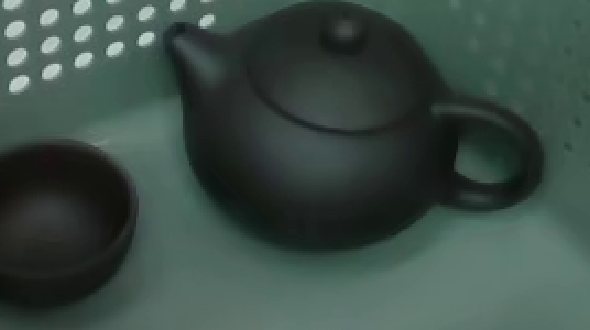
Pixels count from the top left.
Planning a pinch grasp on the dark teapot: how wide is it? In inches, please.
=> 3.4
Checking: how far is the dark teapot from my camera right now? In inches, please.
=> 14.3
